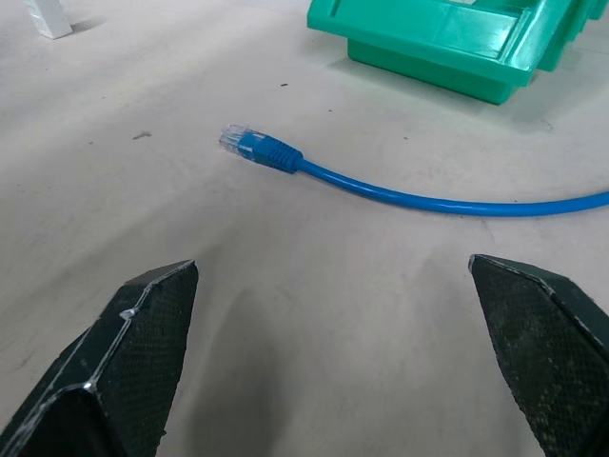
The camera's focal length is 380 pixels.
The point at x=484, y=305 is at a depth of 0.090 metres.
Taking the point at x=458, y=420 as the reference, the point at x=325, y=232 is farther away by 0.042 metres.
Seen from the camera, the point at x=442, y=170 lies at a depth of 0.153 metres.
Measured in 3D, the distance from the point at x=458, y=420 to the point at x=69, y=84 is 0.260 metres.
The estimated distance from the point at x=442, y=170 to the point at x=19, y=128 is 0.210 metres.
The point at x=484, y=305 lies at a distance from the point at x=69, y=307 of about 0.120 metres.
Measured from the camera, the closer of the point at x=19, y=128 and the point at x=69, y=84 is the point at x=19, y=128.
Seen from the camera, the point at x=69, y=307 lies at a depth of 0.116 metres.
